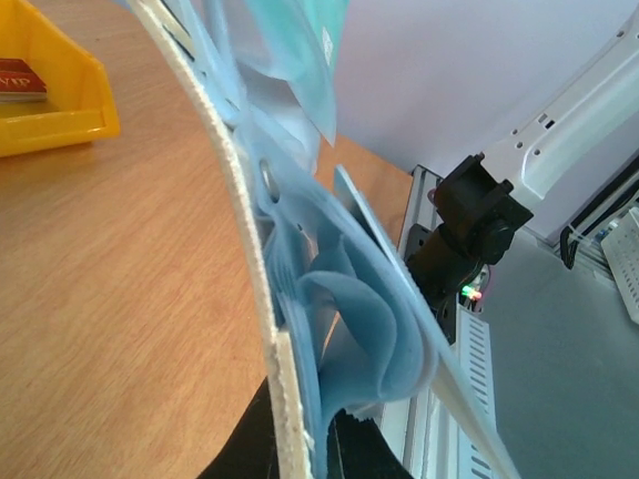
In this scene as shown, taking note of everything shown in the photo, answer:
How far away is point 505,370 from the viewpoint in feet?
1.540

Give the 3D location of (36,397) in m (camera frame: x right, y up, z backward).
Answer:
(-0.171, -0.095, -0.253)

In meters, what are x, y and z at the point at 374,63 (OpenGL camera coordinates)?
(0.088, 0.282, -0.698)

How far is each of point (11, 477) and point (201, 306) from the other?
165mm

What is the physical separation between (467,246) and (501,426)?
17.2 centimetres

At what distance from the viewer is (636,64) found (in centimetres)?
35.5

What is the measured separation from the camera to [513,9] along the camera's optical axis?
0.616m

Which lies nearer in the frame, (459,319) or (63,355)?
(63,355)

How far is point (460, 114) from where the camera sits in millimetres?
715

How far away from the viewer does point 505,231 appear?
0.422 meters

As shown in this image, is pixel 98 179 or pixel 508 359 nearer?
pixel 98 179

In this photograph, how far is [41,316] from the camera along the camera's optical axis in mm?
289

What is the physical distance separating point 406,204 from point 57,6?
1.959ft

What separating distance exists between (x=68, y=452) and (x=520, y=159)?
16.48 inches

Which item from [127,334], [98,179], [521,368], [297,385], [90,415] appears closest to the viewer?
[297,385]

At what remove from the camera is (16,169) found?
1.217 feet

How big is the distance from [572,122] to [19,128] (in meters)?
0.472

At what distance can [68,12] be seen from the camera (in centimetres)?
62.5

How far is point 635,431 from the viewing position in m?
0.490

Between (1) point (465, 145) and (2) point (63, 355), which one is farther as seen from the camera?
(1) point (465, 145)

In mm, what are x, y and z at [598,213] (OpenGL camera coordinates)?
(457, 43, -723)

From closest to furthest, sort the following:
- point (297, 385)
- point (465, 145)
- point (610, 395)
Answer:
point (297, 385)
point (610, 395)
point (465, 145)

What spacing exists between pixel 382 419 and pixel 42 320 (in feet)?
0.876
